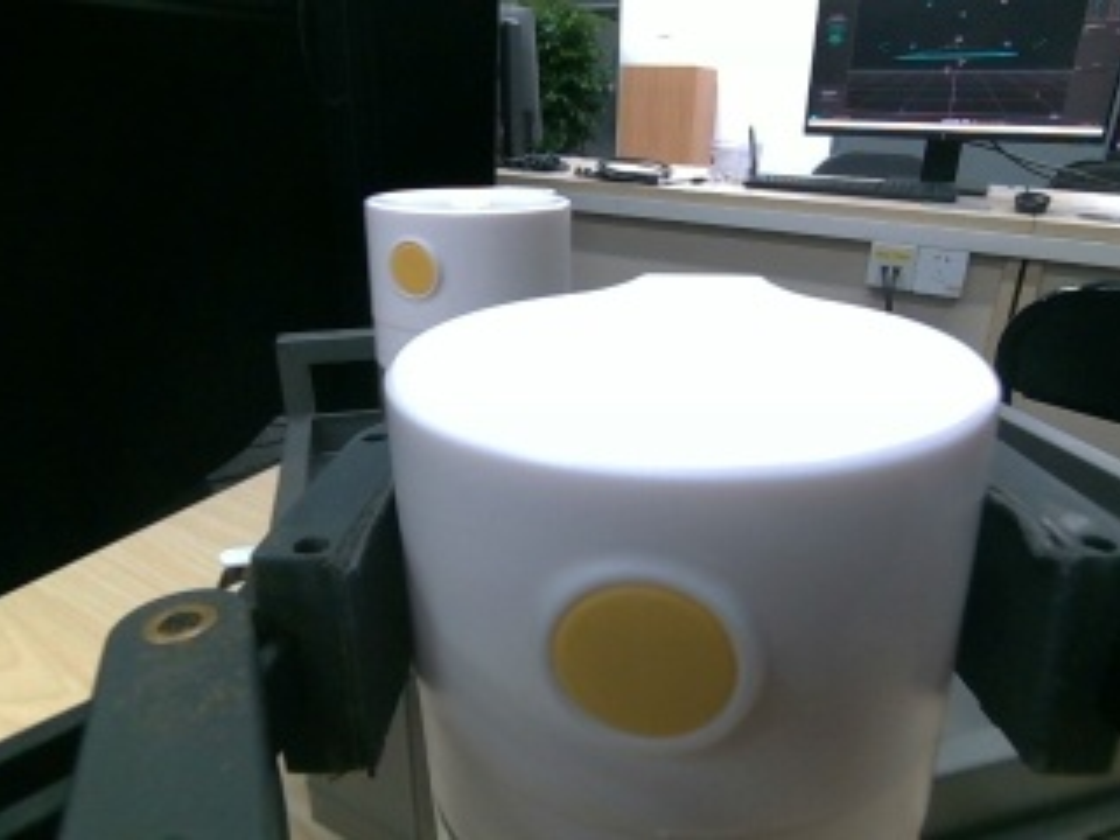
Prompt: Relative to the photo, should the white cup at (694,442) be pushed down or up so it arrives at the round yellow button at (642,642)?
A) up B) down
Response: B

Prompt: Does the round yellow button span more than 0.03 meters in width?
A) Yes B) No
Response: B

